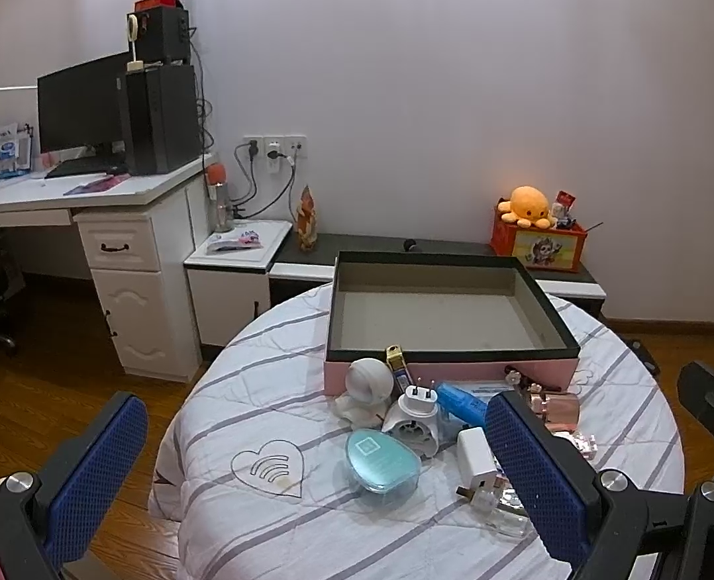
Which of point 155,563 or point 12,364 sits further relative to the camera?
point 12,364

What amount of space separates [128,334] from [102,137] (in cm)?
78.7

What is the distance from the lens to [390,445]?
331 mm

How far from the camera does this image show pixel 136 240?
109.8cm

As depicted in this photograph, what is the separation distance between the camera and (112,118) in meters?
1.260

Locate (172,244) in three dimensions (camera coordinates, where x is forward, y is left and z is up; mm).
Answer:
(1224, 596, 146)

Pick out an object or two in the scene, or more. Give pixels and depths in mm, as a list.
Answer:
- table [389, 535]: 279 mm

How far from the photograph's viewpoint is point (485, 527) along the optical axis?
282mm

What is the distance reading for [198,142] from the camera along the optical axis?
137.8 centimetres

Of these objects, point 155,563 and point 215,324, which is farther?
point 215,324

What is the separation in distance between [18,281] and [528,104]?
9.283 ft

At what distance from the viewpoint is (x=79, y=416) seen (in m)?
1.174

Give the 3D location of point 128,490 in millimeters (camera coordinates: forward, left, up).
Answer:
(950, 646, -596)

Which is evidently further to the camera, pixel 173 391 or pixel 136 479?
pixel 173 391

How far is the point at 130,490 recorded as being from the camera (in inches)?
37.42

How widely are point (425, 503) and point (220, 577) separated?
0.178 m

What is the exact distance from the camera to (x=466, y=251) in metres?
1.508

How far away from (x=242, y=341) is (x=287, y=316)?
0.073 metres
